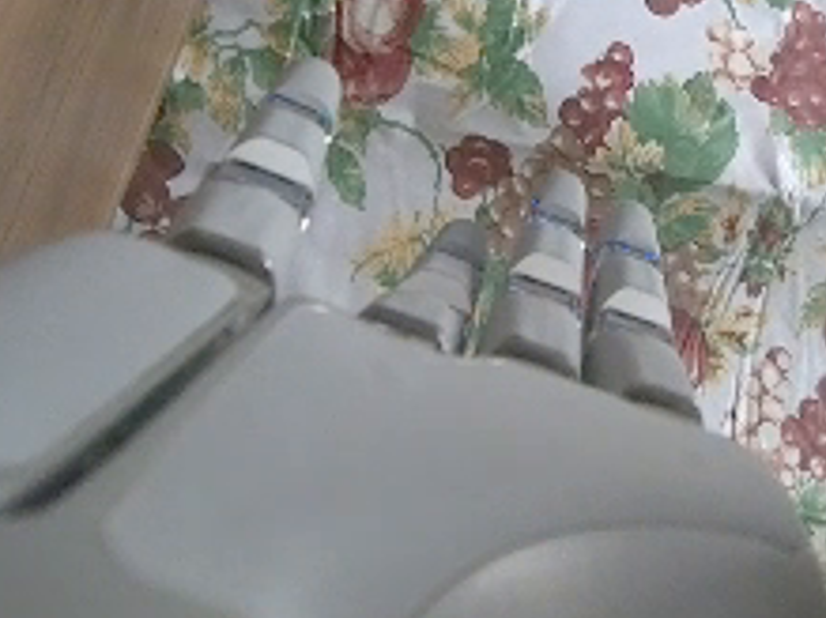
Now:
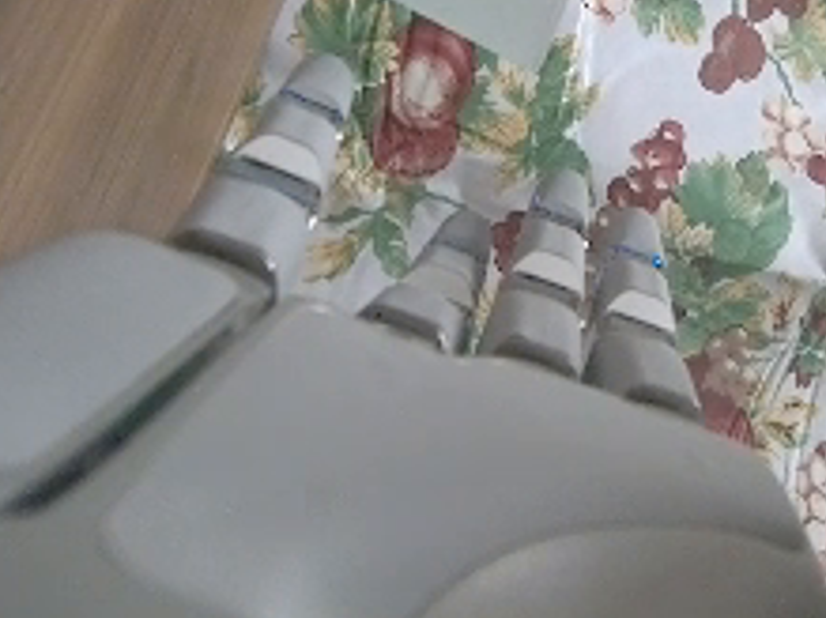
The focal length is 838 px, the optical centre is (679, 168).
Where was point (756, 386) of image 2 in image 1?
[708, 297]
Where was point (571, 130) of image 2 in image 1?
[521, 52]
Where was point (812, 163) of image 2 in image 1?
[757, 83]
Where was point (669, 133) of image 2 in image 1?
[618, 55]
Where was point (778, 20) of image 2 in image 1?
out of view
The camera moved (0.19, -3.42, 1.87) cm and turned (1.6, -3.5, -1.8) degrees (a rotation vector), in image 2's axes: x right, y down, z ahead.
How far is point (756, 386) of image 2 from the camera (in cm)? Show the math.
In image 1: (708, 297)
Lens distortion: small, but non-square pixels can throw off triangulation
Depth ≈ 55.6 cm
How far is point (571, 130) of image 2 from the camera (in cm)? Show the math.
In image 1: (521, 52)
Lens distortion: small, but non-square pixels can throw off triangulation
Depth ≈ 53.2 cm
